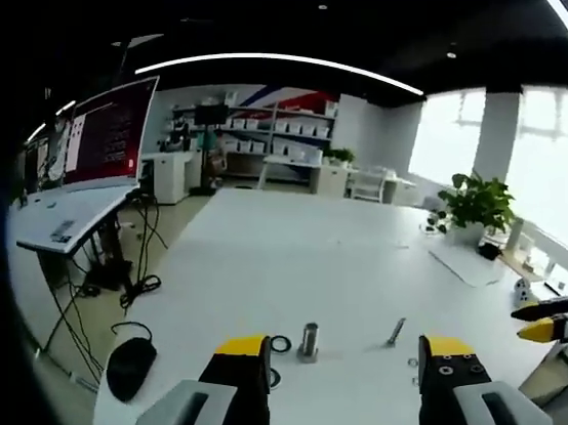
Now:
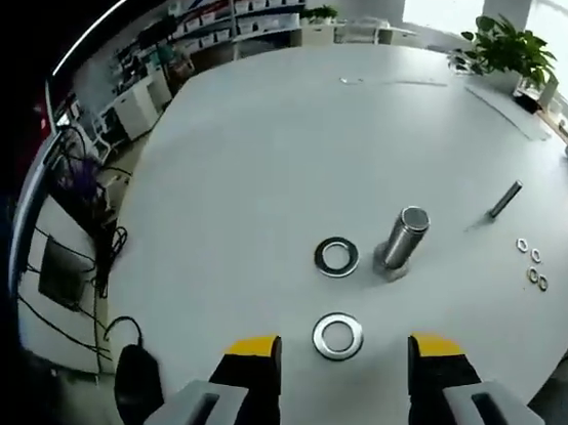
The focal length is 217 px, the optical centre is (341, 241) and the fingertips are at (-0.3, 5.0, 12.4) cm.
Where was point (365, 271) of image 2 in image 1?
[292, 355]
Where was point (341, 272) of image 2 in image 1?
[280, 352]
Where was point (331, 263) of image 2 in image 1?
[276, 347]
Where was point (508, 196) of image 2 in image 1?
[397, 328]
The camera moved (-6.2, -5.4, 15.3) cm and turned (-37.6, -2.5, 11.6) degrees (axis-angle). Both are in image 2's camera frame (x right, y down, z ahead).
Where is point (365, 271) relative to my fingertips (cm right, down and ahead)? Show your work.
Same point in image 1: (292, 355)
Lens distortion: too large to triangulate
Estimated depth ≈ 17.3 cm
Right of the camera = (x - centre x) · depth / focal length = (365 - 341) · 17.3 / 217 = 1.9 cm
Down from the camera = (y - centre y) · depth / focal length = (271 - 241) · 17.3 / 217 = 2.4 cm
Offset = (right, down, depth) - fingertips = (1.9, 2.4, 17.3) - (-0.3, 5.0, 12.4) = (2.2, -2.6, 4.9) cm
Between the fingers? no
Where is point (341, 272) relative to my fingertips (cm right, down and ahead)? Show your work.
Same point in image 1: (280, 352)
Lens distortion: too large to triangulate
Estimated depth ≈ 17.1 cm
Right of the camera = (x - centre x) · depth / focal length = (341 - 341) · 17.1 / 217 = 0.0 cm
Down from the camera = (y - centre y) · depth / focal length = (272 - 241) · 17.1 / 217 = 2.4 cm
Offset = (right, down, depth) - fingertips = (0.0, 2.4, 17.1) - (-0.3, 5.0, 12.4) = (0.3, -2.6, 4.7) cm
Between the fingers? no
